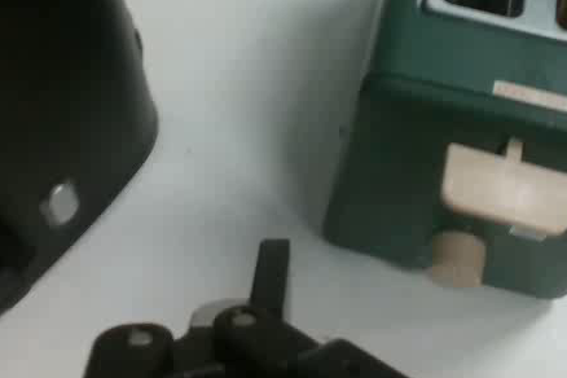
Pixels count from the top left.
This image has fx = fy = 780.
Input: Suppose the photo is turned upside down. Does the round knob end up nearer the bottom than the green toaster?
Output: no
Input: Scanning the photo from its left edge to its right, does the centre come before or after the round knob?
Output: before
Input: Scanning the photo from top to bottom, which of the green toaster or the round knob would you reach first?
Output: the green toaster
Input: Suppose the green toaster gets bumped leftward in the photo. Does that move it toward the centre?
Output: yes
